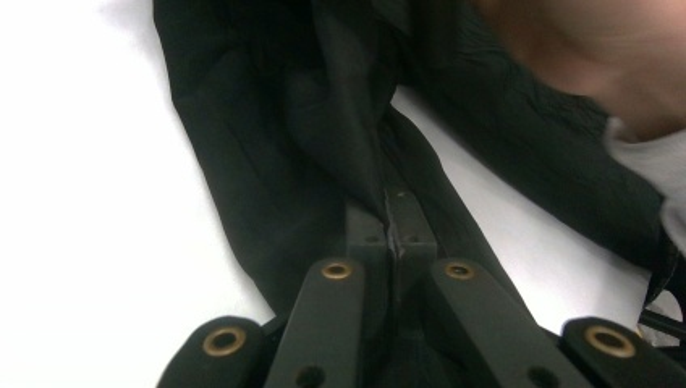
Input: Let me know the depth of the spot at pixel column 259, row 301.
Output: About 0.112m.
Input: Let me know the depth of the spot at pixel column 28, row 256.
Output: About 0.103m.
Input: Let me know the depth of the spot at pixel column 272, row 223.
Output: About 0.123m.
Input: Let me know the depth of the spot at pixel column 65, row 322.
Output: About 0.101m.
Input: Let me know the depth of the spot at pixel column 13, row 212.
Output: About 0.105m.
